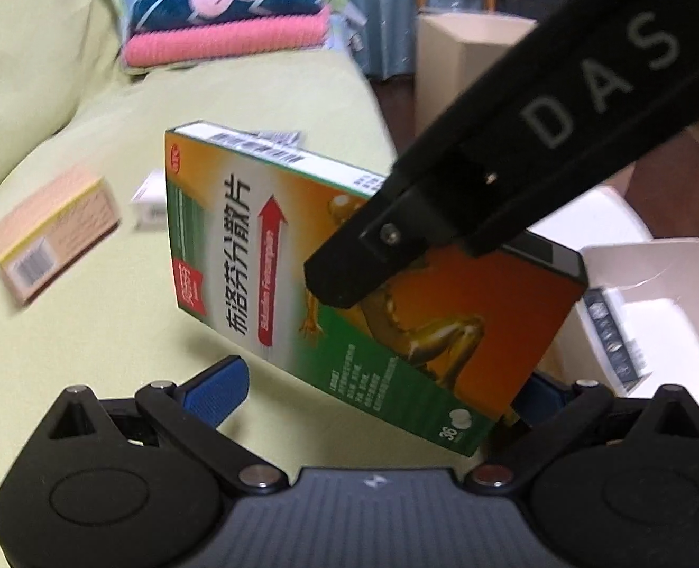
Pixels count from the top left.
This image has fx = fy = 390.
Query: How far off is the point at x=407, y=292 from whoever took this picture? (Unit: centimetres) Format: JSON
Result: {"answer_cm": 10.4}
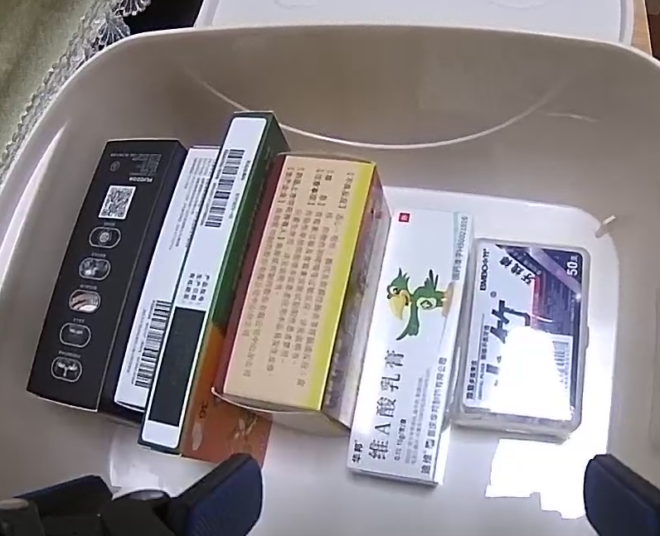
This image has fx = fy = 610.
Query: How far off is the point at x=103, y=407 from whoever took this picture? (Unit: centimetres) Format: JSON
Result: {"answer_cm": 25.0}
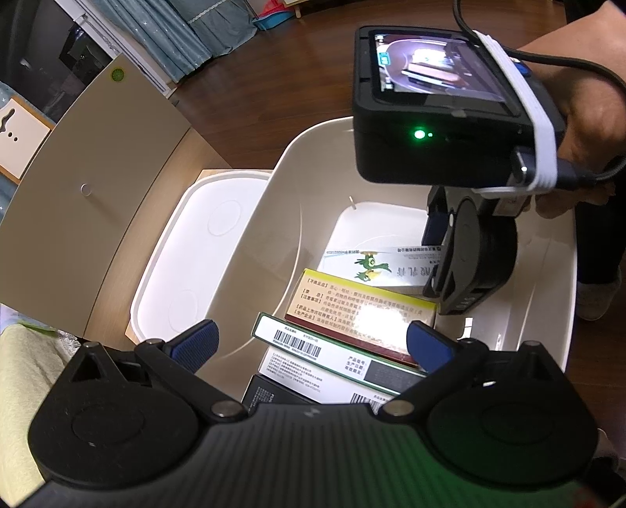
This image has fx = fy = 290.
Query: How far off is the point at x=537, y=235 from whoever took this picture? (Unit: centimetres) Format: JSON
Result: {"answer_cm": 19.8}
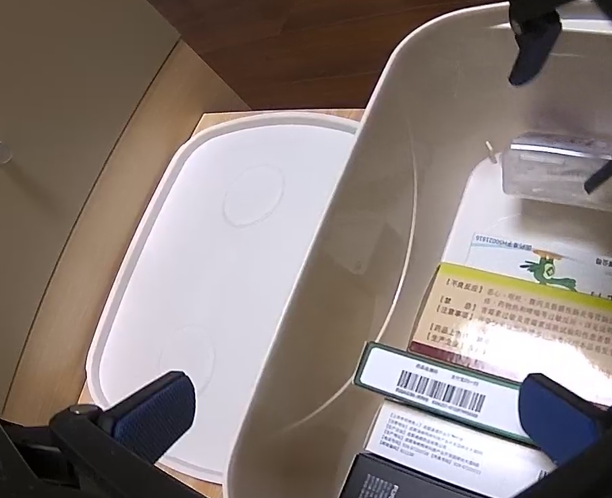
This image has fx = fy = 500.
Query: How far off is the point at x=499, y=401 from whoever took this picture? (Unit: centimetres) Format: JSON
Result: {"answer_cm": 18.3}
